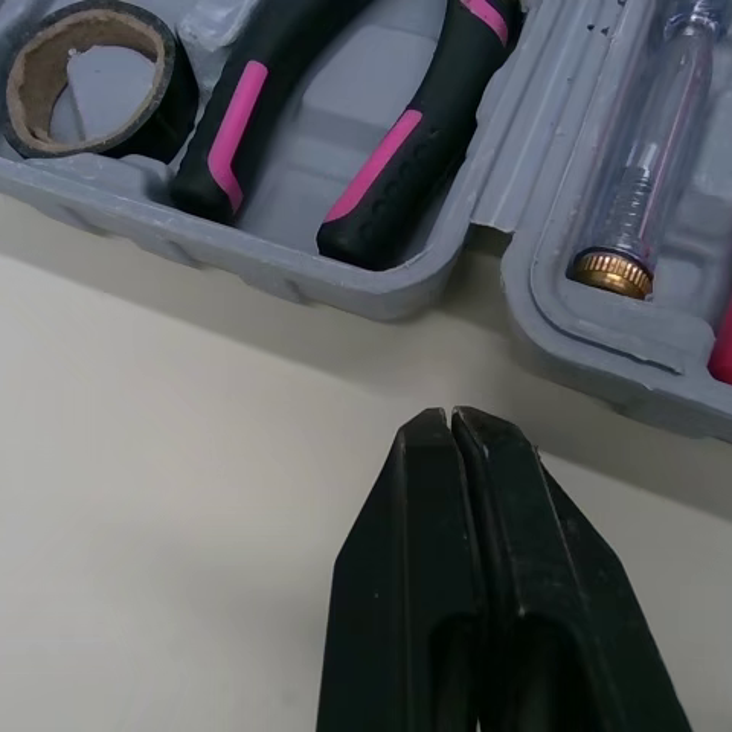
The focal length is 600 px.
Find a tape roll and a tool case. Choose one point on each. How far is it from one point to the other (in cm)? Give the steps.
Tape roll: pixel (157, 130), depth ≈ 12.4 cm
Tool case: pixel (523, 191), depth ≈ 10.3 cm
Difference in the image plane ≈ 7.4 cm
Depth difference = 12.4 - 10.3 = 2.1 cm
Straight-line distance = √(difference in the image plane² + depth difference²) = √(7.4² + 2.1²) = 7.7 cm
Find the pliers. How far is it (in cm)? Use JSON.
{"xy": [363, 229], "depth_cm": 10.4}
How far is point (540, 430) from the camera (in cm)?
10.8
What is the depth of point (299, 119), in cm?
12.3
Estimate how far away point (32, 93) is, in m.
0.130
